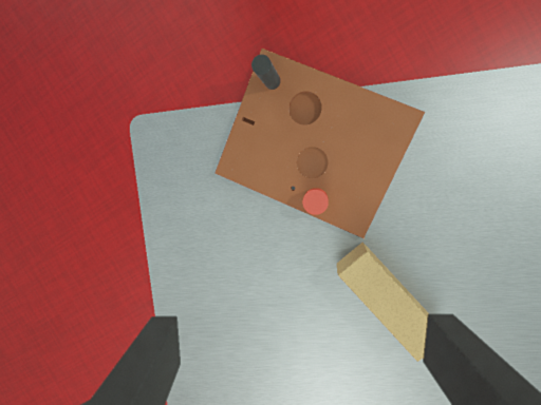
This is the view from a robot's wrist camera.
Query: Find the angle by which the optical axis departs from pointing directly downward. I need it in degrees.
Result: 12°
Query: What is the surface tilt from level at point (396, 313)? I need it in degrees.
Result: 0°
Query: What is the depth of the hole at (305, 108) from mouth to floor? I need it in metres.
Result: 0.009 metres
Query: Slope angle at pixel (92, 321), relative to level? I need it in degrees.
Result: 0°
